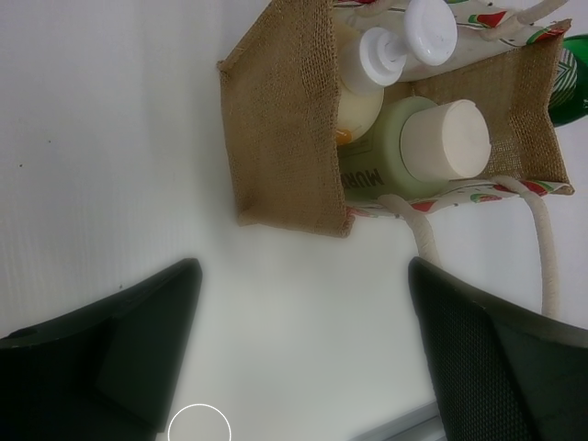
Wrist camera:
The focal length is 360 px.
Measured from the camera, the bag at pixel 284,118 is 22 cm away.
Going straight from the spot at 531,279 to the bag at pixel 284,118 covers 47 cm.
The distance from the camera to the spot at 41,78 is 25 cm.
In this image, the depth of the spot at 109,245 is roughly 27 cm.
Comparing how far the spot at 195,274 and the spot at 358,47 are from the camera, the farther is the spot at 358,47.
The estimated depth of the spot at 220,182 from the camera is 31 cm.
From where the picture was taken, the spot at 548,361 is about 6 cm away.
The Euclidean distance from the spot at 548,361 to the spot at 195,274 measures 12 cm.
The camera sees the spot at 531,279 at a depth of 51 cm.
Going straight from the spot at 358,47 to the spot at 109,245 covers 22 cm.
